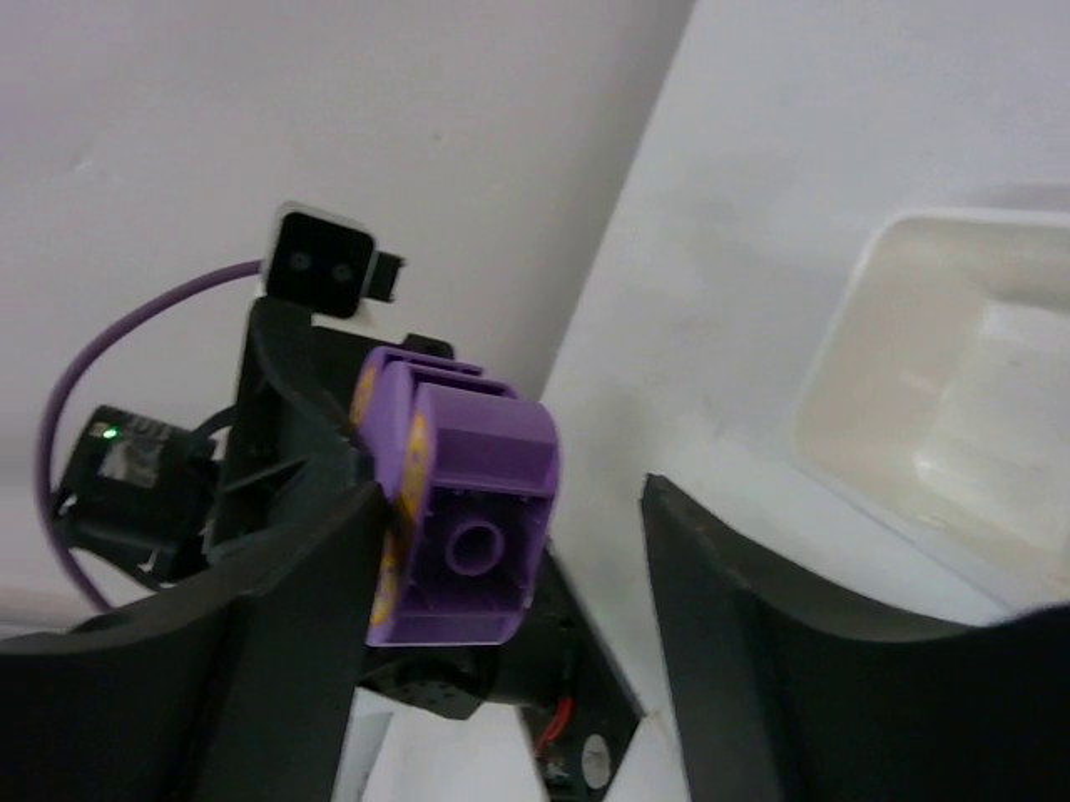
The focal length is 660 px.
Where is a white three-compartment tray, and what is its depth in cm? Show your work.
Position in the image: (933, 410)
Endpoints: (931, 213), (931, 553)
Size in the image = 553 - 213 = 340 px
Physical size ~ 12.3 cm
Distance from the camera = focal length * physical size / size in the image = 660 * 12.3 / 340 = 23.9 cm
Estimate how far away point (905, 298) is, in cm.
24.0
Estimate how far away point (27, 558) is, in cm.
62.8
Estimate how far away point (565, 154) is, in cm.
65.8
